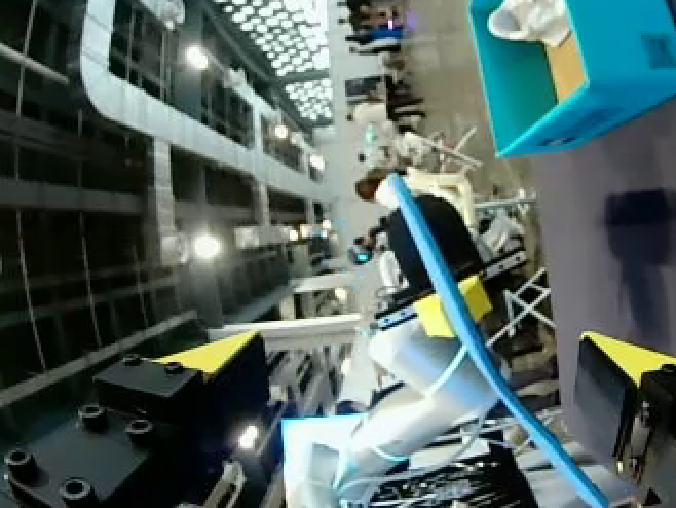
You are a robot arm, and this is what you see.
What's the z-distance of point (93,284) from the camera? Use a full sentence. Point (93,284) has a depth from the camera of 502.4 centimetres.
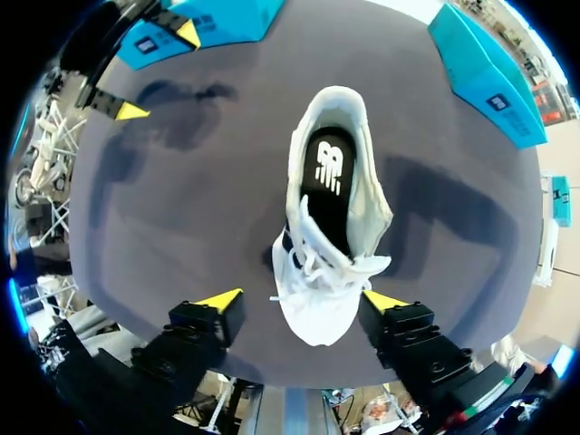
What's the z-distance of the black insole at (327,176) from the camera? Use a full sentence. The black insole at (327,176) has a depth from the camera of 20.7 centimetres.
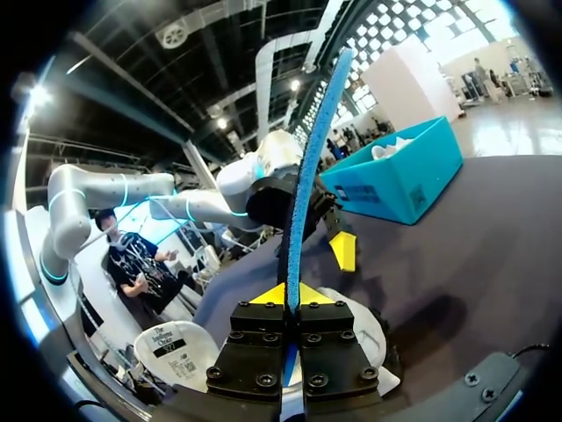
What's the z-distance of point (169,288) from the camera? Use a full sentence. Point (169,288) has a depth from the camera of 111.6 centimetres.
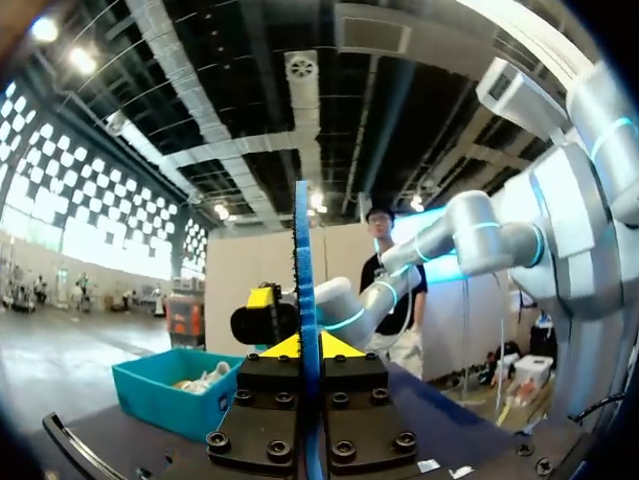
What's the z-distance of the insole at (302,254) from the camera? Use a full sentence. The insole at (302,254) has a depth from the camera of 9.8 centimetres.
